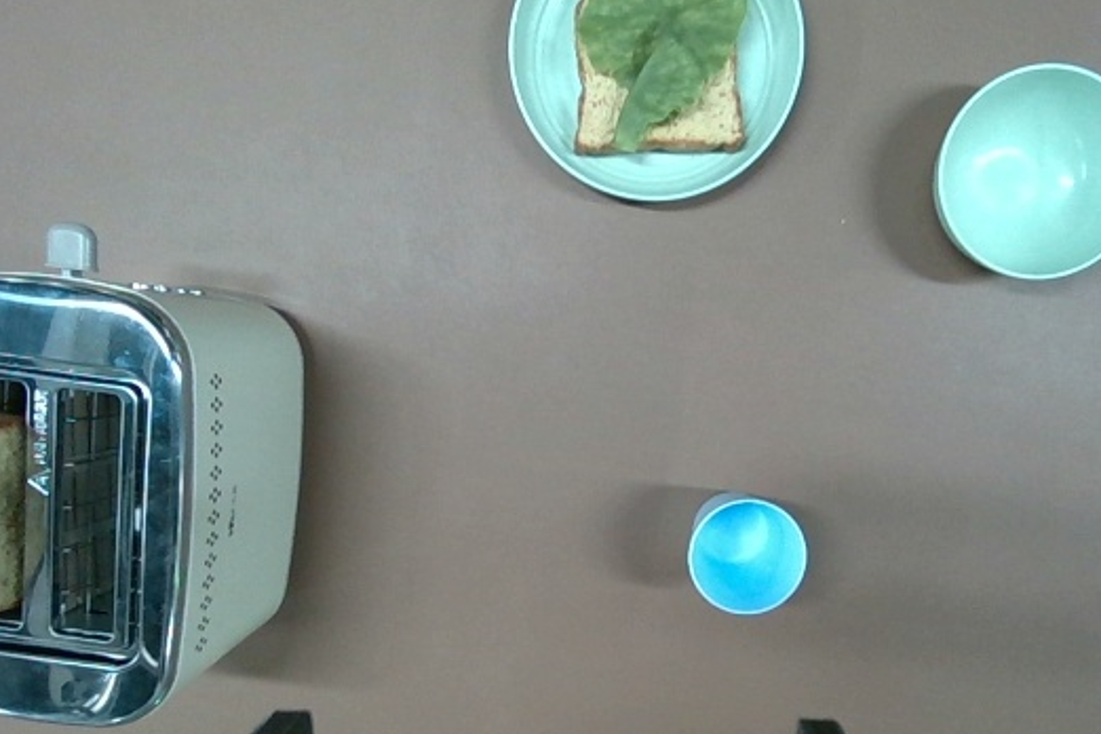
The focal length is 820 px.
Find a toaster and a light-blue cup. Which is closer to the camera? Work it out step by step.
Toaster: pixel (159, 393), depth ≈ 43.4 cm
Light-blue cup: pixel (749, 549), depth ≈ 61.0 cm
Comparison: 43.4 < 61.0
Answer: toaster
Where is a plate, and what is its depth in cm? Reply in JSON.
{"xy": [543, 60], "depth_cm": 56.4}
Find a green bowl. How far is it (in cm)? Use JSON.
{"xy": [1045, 159], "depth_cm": 56.1}
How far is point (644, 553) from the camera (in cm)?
62.3
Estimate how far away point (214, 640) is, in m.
0.51
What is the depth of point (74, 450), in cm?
45.4
